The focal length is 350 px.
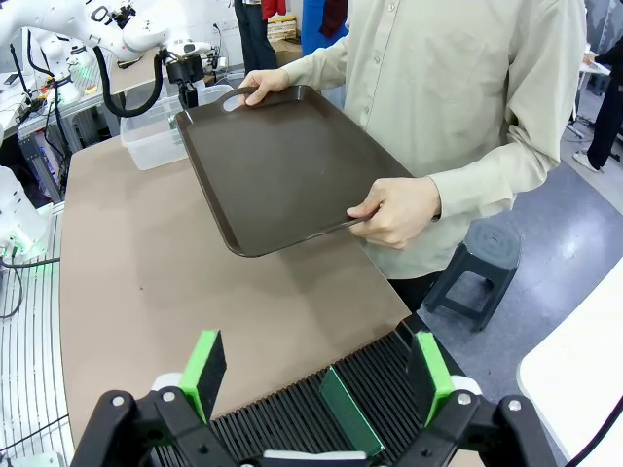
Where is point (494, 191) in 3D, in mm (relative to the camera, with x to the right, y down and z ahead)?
(258, -75, 442)

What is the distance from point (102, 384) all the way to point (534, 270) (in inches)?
79.28

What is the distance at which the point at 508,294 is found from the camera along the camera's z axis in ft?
5.204

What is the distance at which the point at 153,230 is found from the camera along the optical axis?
68.2 centimetres

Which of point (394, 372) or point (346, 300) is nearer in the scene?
point (394, 372)

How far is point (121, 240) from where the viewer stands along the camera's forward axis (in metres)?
0.661

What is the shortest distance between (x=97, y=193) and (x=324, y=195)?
2.029ft

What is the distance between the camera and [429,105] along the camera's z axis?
0.492 metres

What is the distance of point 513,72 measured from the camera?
408 mm

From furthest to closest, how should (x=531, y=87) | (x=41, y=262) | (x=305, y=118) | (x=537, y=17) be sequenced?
(x=41, y=262) > (x=305, y=118) > (x=531, y=87) > (x=537, y=17)

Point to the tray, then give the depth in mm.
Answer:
(281, 164), 546 mm

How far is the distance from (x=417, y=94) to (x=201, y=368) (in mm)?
515

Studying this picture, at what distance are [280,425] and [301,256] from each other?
0.312 m

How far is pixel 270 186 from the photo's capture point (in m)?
0.510

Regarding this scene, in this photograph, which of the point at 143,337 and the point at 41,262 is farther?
the point at 41,262

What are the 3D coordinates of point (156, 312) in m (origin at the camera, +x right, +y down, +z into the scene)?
(-0.269, 0.119, 0.554)

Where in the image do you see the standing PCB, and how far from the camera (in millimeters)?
(345, 414), 408 millimeters

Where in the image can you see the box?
(146,135)

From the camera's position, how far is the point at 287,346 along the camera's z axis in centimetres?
52.4

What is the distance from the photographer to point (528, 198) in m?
2.089
